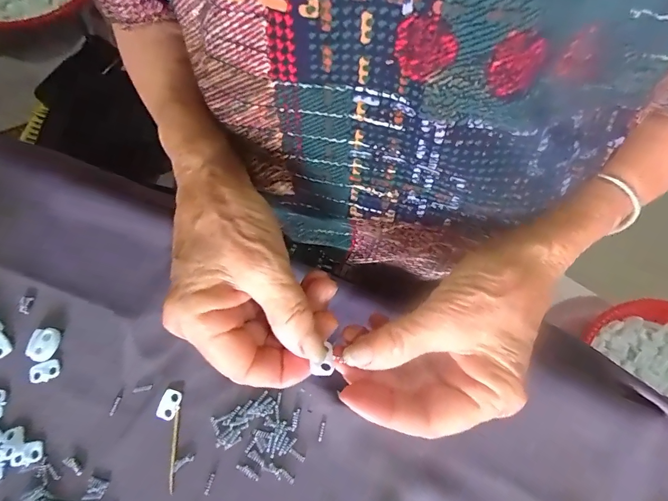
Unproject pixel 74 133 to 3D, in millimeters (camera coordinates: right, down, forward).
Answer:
(-385, -173, 588)

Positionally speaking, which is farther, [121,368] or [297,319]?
[121,368]

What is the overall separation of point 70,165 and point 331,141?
29.1 cm

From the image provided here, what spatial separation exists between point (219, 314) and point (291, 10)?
0.439 ft

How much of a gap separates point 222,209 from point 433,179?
0.11 meters

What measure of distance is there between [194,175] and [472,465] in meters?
0.24

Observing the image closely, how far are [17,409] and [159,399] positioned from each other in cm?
9.1

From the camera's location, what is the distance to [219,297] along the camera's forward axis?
0.603ft

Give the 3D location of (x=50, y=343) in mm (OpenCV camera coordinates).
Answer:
(-193, 63, 270)

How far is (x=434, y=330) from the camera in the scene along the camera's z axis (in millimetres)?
192

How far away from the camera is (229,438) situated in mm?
255

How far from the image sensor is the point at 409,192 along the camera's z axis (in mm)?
226

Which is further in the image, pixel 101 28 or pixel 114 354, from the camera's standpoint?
pixel 101 28

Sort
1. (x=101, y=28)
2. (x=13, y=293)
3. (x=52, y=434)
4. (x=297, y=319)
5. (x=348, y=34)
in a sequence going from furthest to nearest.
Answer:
(x=101, y=28) → (x=13, y=293) → (x=52, y=434) → (x=297, y=319) → (x=348, y=34)

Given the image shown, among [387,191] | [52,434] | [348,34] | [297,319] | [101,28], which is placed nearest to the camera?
[348,34]

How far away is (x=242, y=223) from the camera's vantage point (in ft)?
0.62

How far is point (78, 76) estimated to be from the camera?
0.65 m

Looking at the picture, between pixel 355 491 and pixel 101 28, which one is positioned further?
pixel 101 28

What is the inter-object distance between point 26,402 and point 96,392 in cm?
4.5

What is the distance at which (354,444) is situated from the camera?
10.12 inches

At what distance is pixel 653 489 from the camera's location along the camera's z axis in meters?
0.25

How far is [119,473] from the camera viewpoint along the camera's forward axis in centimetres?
24.7

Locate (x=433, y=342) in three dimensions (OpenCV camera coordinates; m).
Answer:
(0.049, 0.045, 0.194)
